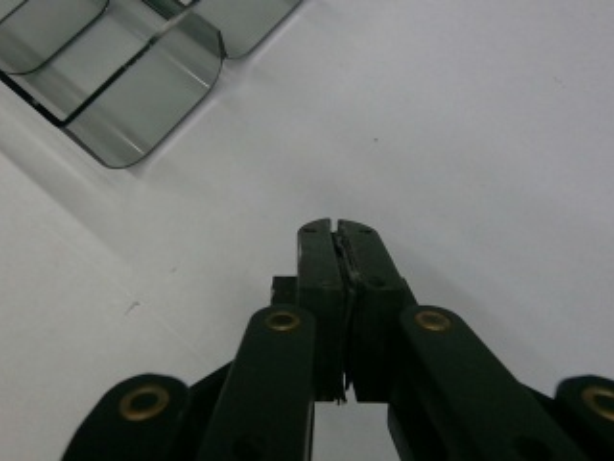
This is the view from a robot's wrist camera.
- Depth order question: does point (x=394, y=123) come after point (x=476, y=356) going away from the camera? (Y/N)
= Y
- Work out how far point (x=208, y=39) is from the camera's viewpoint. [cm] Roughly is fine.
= 14
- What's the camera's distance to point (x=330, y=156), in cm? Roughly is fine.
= 16
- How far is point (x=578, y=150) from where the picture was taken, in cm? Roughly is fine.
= 17
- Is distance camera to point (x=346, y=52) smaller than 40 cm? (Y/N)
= Y
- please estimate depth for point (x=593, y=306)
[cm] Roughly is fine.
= 15
